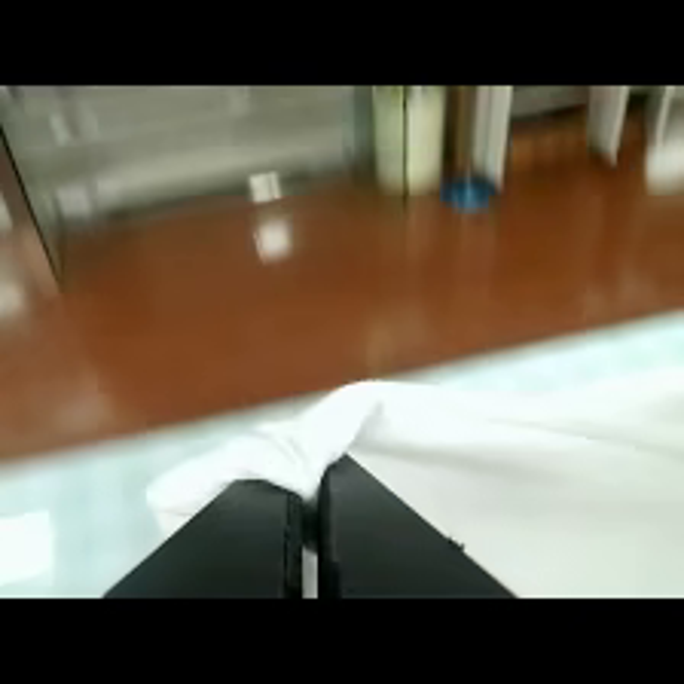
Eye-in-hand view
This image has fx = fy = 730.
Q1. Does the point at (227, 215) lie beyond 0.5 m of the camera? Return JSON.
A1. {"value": true}

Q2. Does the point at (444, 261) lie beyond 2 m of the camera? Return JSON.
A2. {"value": false}

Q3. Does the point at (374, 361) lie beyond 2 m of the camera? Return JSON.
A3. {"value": false}

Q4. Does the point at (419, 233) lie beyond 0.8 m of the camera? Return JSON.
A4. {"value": true}

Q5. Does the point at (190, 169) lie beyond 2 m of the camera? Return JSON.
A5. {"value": false}

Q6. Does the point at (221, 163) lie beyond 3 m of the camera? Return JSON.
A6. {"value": false}

